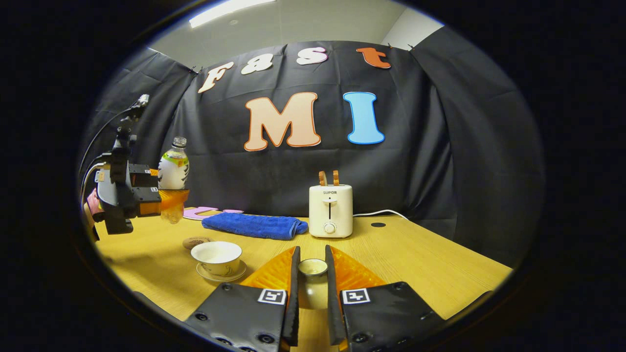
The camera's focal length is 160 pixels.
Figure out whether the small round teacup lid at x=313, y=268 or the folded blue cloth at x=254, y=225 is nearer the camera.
the small round teacup lid

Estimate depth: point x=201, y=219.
57.6 centimeters

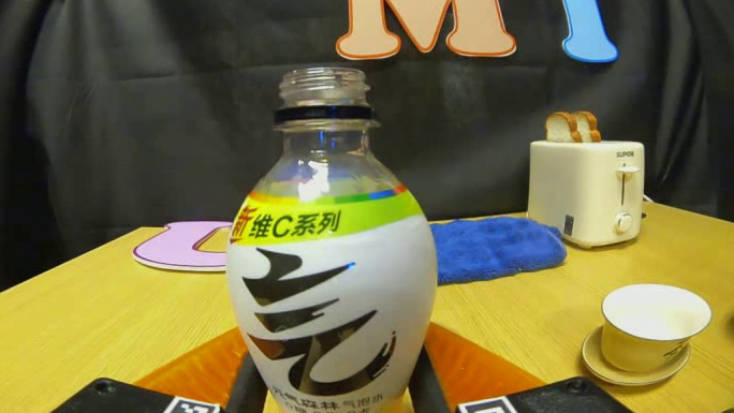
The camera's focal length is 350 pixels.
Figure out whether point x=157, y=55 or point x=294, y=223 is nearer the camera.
point x=294, y=223

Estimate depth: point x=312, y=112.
9.2 centimeters

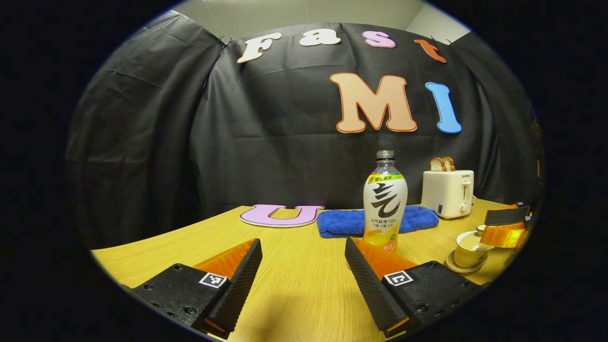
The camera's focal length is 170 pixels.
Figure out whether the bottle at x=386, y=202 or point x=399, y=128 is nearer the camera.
the bottle at x=386, y=202

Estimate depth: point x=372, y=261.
9.2 centimeters

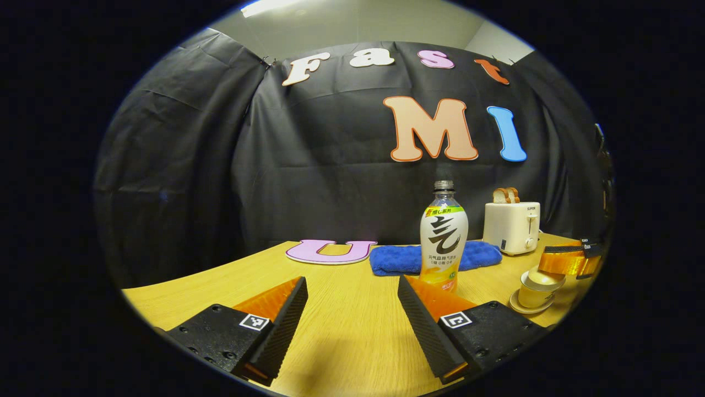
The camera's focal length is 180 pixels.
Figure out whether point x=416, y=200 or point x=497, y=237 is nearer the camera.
point x=497, y=237

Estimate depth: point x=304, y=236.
84.5 centimeters

